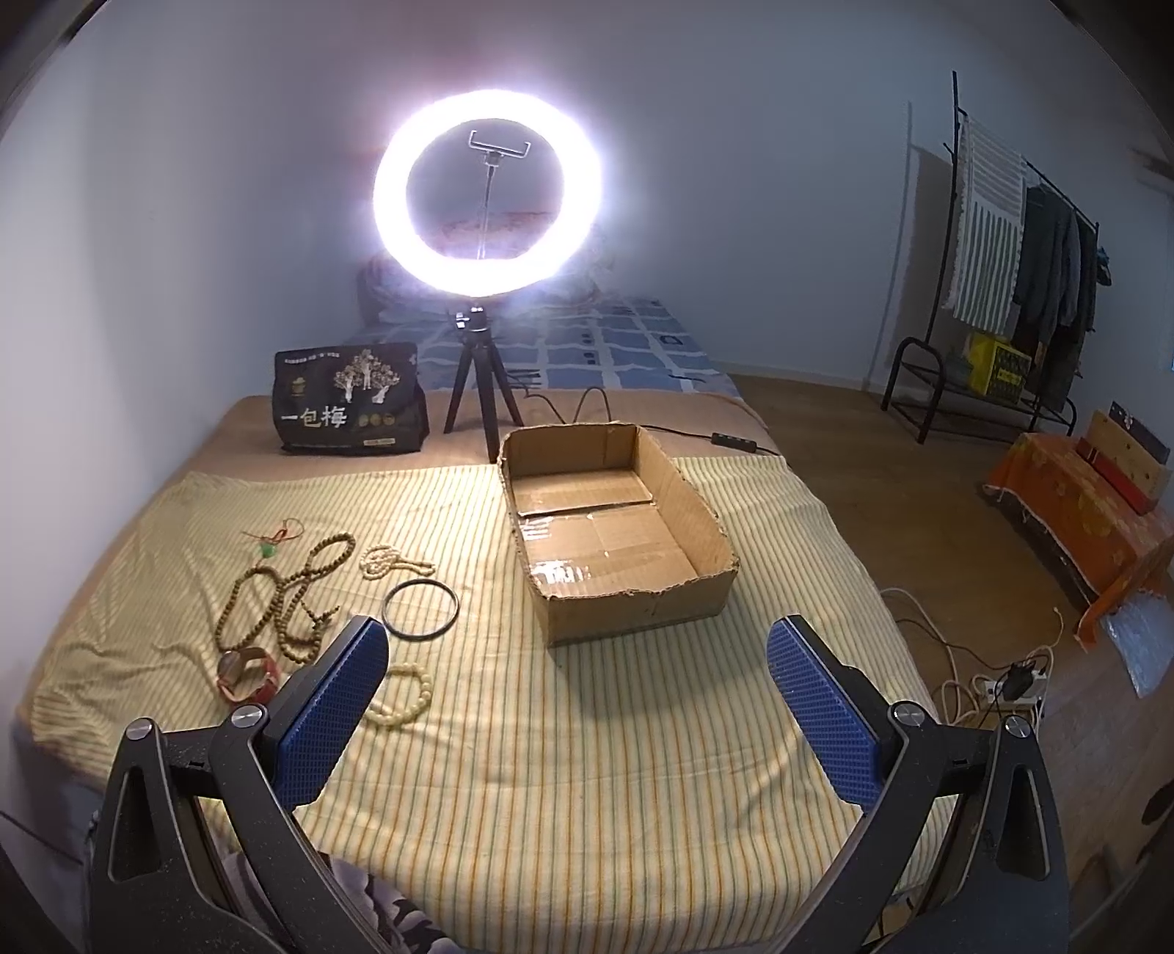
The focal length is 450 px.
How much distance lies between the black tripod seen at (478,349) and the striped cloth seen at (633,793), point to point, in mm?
I get 517 mm.
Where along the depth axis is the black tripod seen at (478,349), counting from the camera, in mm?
556 mm, roughly.
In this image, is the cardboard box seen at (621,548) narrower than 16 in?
yes
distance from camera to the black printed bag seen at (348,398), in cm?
It's about 56.5 cm away.
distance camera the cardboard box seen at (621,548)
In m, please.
It's roughly 0.449 m from the lens.
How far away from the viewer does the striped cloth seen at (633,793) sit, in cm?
I'd say 25.1 cm.
